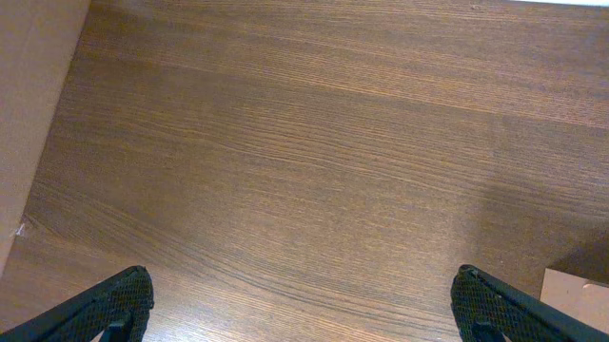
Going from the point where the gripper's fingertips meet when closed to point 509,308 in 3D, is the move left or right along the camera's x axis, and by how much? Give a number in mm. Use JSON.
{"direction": "right", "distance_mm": 48}

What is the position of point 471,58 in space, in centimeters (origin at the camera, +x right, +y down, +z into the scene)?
(20.7, -14.2, 38.1)

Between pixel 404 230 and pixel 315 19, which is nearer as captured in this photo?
pixel 404 230

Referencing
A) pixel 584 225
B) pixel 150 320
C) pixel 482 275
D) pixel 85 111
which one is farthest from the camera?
pixel 85 111

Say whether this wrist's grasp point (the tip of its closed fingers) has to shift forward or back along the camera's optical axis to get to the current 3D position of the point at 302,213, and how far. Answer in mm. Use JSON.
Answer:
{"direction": "forward", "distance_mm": 290}

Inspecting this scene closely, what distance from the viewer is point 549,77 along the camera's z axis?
0.363 metres

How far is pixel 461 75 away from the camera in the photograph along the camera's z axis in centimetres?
38.0

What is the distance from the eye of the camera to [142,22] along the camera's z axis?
470 mm

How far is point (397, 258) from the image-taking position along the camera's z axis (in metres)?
0.358

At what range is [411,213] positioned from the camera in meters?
0.364

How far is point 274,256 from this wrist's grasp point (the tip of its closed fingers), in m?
0.298

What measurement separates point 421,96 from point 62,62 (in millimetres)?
529

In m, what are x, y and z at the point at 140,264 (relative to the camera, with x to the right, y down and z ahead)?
(-0.220, 0.124, 0.409)

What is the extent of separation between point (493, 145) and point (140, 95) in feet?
1.569

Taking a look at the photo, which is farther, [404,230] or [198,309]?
[198,309]

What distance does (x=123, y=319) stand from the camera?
0.265 feet

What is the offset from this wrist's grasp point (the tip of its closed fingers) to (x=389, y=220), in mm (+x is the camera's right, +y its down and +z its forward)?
(101, 24, 271)

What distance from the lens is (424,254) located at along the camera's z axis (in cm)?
35.5

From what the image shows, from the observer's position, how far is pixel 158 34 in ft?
1.515

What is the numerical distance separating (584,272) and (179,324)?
47.0 cm

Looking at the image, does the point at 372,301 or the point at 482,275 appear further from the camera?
the point at 372,301

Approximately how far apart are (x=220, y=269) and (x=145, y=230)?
0.395 ft

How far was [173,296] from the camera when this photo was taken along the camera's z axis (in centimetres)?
39.5

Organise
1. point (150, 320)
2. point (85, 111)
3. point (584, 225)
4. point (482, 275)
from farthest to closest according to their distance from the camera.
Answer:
point (85, 111)
point (150, 320)
point (584, 225)
point (482, 275)

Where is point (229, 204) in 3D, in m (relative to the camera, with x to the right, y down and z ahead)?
(-0.098, 0.043, 0.402)

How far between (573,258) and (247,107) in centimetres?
41.9

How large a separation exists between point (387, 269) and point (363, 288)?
0.120ft
